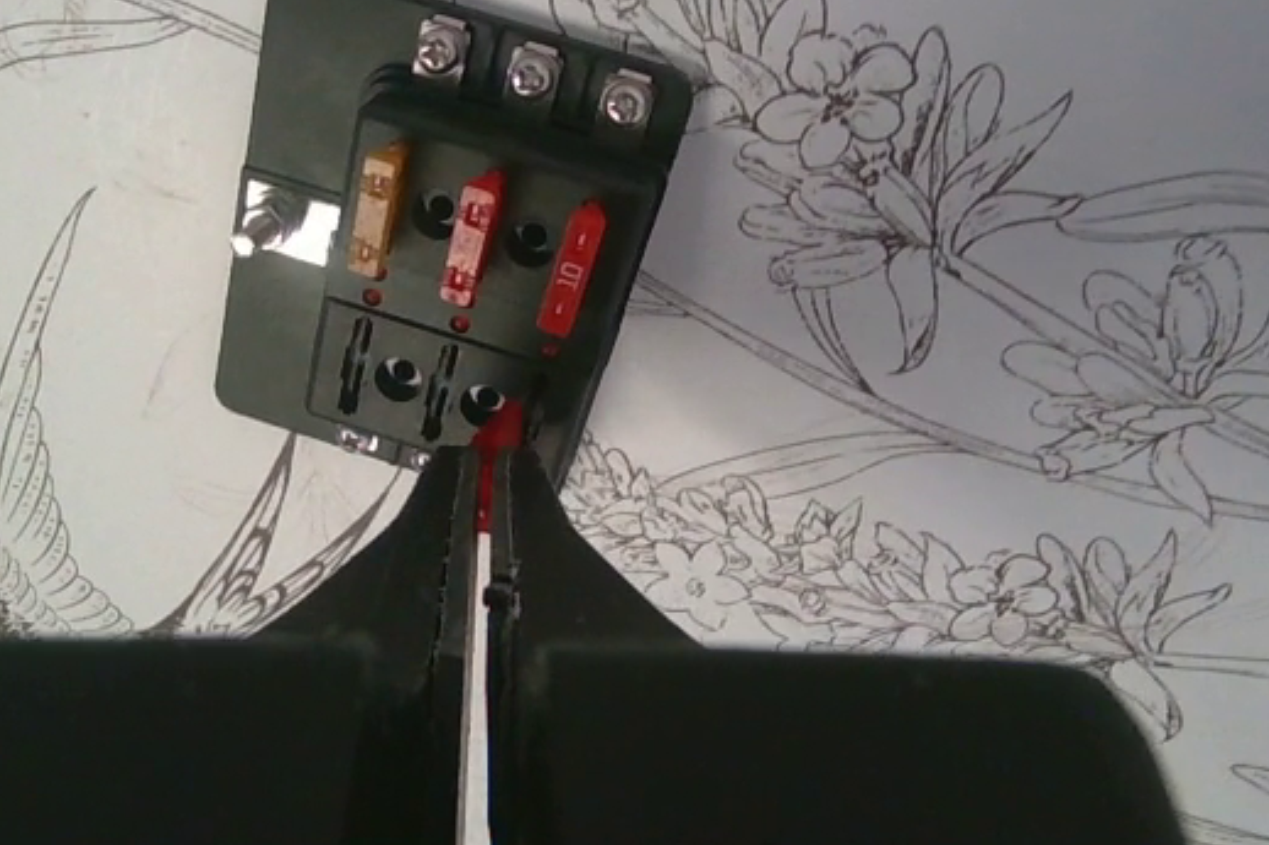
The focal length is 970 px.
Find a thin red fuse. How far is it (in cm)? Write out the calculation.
Position in the image: (589, 224)
Edge pixels: (552, 333), (594, 202)
Apparent size = √((594 − 552)² + (333 − 202)²) = 138 px
True size ≈ 2.2 cm
Distance = focal length × true size ÷ apparent size = 970 × 2.2 ÷ 138 = 15.5 cm
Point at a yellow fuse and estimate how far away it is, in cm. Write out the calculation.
Position in the image: (385, 165)
Edge pixels: (365, 274), (387, 146)
Apparent size = √((387 − 365)² + (274 − 146)²) = 130 px
True size ≈ 2.1 cm
Distance = focal length × true size ÷ apparent size = 970 × 2.1 ÷ 130 = 15.7 cm
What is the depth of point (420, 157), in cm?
14.8
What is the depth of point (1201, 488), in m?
0.165
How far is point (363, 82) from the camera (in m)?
0.156
